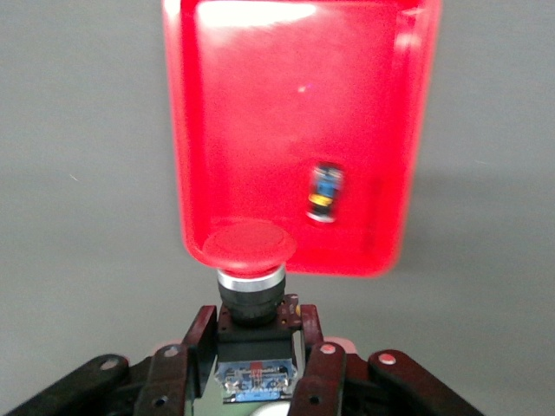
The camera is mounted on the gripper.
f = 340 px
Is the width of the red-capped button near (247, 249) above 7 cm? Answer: no
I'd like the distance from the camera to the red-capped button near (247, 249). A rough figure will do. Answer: 14 cm
